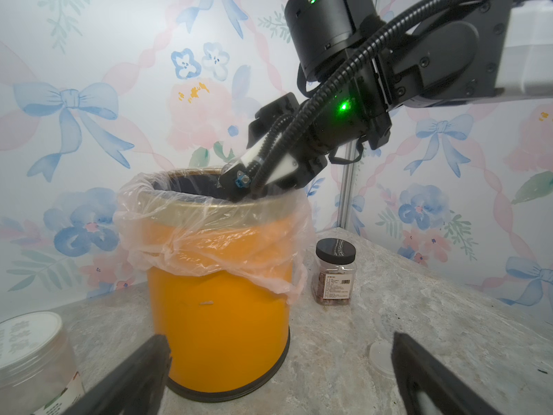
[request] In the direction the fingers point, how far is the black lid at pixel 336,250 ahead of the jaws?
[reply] 34.1 cm.
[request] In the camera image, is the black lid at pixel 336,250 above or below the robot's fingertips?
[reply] Above.
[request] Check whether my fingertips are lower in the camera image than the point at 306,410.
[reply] No.
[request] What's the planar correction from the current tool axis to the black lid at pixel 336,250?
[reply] Right by 11.6 cm / down by 20.4 cm.
